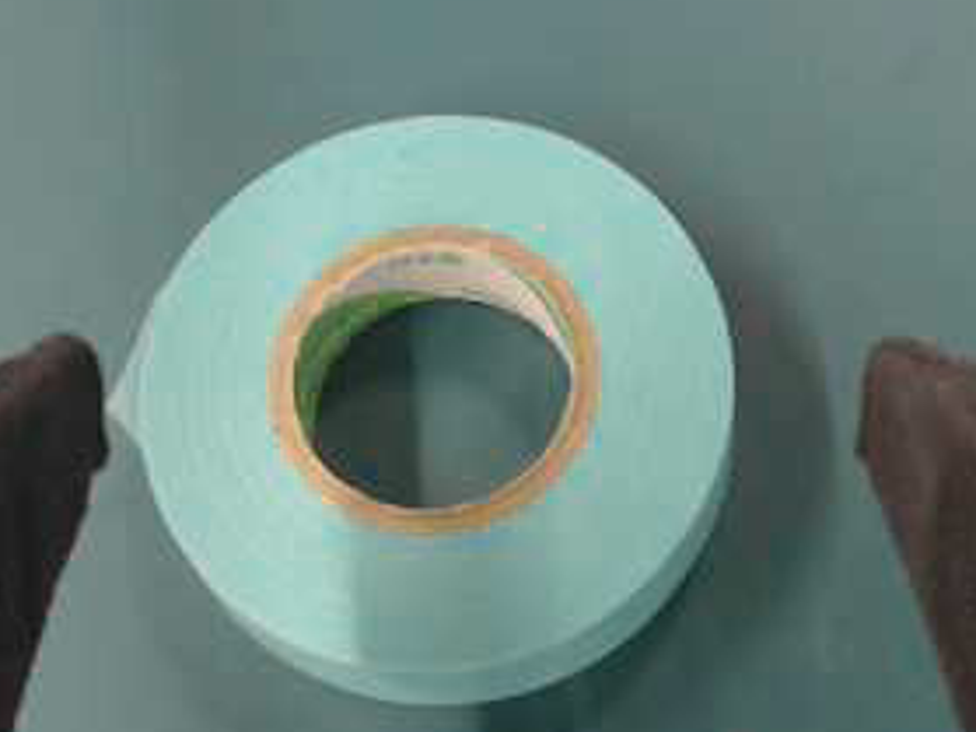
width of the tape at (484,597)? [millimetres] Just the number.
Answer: 53
